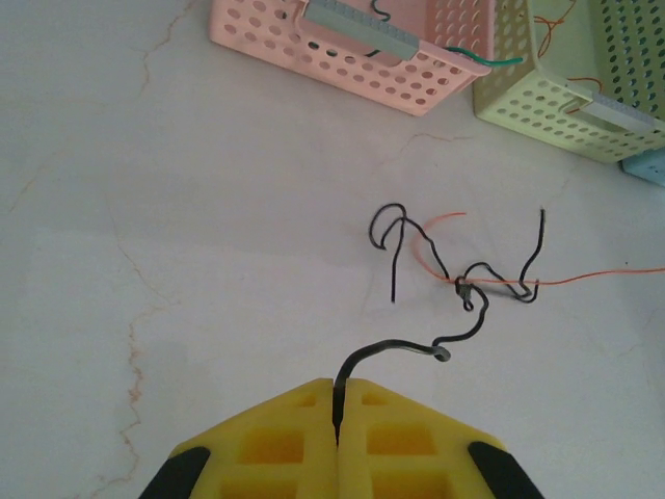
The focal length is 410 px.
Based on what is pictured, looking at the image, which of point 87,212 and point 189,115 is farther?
point 189,115

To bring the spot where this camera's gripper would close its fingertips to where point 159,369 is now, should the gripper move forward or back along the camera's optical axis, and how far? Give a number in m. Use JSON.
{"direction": "forward", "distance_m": 0.148}

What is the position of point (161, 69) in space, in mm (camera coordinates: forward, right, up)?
(289, -122, 128)

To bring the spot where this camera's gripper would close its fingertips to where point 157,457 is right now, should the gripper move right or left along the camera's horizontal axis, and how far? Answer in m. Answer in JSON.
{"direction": "left", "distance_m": 0.102}

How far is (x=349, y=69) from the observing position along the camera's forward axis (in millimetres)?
314

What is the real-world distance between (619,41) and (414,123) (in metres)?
0.317

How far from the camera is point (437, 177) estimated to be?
0.361 meters

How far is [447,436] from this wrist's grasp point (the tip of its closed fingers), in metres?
0.032

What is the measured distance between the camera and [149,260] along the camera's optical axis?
255 millimetres

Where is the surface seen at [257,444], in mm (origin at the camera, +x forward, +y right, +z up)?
(72, -13, -35)

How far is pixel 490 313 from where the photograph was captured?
1.133 ft

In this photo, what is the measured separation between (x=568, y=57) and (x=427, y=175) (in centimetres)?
28.5

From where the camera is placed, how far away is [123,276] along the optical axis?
247 millimetres

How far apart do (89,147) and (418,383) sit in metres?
0.277

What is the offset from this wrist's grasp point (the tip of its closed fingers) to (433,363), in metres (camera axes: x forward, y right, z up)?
(0.219, 0.076, -0.053)

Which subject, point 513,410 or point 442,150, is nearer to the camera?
point 513,410

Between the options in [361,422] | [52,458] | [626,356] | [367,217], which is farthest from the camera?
[626,356]

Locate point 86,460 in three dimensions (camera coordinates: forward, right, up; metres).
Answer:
(0.218, -0.133, -0.114)

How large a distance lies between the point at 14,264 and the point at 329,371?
200 mm

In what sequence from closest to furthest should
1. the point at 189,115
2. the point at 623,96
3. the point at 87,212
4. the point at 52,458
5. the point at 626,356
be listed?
the point at 52,458, the point at 87,212, the point at 189,115, the point at 626,356, the point at 623,96

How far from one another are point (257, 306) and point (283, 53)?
0.189 meters

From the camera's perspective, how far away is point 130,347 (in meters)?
0.239

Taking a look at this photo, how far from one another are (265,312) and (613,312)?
35.1 cm

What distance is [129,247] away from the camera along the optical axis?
0.827 ft

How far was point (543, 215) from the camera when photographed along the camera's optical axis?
40.0cm

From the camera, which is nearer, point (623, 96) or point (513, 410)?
point (513, 410)

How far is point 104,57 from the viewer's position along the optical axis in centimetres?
27.6
